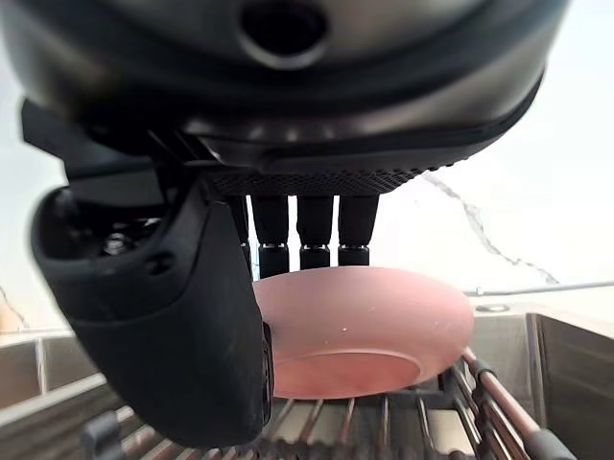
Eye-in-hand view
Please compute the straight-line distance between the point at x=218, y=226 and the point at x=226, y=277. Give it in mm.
12 millimeters.
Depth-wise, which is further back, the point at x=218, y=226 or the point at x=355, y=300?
The point at x=355, y=300.
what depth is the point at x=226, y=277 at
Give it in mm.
66 millimeters.
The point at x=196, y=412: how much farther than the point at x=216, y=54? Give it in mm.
27 millimeters.
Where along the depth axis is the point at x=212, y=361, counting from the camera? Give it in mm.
65 millimeters.
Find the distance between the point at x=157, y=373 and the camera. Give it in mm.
60 millimeters.
